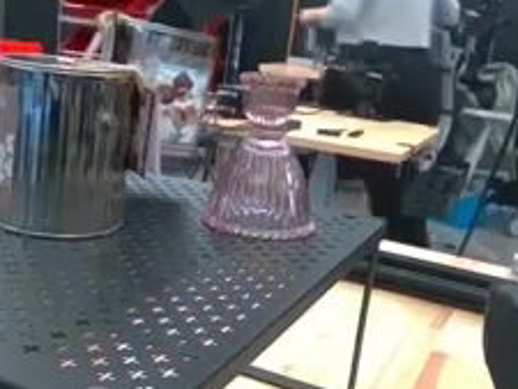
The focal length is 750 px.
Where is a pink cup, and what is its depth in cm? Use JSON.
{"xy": [263, 153], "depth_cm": 44.4}
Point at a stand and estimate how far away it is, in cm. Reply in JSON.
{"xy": [93, 293], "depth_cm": 33.3}
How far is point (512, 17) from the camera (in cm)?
393.6
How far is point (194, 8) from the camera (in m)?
0.513
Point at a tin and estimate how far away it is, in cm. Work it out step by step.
Location: (58, 141)
Edge pixels: (55, 235), (67, 61)
Apparent size = √((67 - 55)² + (235 - 61)²) = 174 px
True size ≈ 9.2 cm
Depth = focal length · true size / apparent size = 750 · 9.2 / 174 = 39.7 cm
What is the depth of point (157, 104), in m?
0.432
